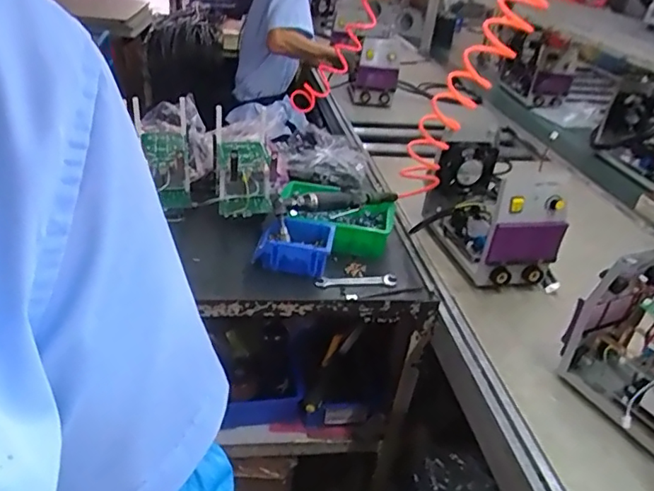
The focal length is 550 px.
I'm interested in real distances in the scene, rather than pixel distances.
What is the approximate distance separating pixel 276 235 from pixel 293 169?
0.361 m

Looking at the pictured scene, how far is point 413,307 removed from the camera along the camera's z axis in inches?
40.89

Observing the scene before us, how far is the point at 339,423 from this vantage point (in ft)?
4.125

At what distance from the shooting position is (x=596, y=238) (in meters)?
1.356

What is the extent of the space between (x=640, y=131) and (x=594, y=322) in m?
1.232

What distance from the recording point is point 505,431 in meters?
0.816

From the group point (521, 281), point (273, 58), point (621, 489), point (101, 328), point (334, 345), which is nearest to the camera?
point (101, 328)

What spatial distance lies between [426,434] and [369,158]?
782mm

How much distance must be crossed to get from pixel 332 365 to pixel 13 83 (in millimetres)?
1220

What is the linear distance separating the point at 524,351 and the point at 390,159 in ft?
2.632

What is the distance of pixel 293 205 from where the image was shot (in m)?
1.118

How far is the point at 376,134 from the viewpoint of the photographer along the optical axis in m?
1.824

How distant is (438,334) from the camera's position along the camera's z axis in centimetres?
103.0

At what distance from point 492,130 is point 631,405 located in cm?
67.2

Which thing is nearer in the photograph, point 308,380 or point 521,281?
point 521,281

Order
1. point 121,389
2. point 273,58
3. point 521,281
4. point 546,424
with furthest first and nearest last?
1. point 273,58
2. point 521,281
3. point 546,424
4. point 121,389

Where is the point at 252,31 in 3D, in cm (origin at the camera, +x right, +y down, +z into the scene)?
(-27.6, -78.7, 201.1)

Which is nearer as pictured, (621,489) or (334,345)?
(621,489)

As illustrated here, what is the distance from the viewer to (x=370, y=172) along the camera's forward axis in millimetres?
1548

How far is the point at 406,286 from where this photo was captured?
107.4cm

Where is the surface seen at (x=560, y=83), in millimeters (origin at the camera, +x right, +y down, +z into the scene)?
(948, -661, 2305)

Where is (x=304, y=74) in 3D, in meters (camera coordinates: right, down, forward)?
(-0.100, -0.744, 2.396)

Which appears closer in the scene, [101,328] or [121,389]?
[101,328]
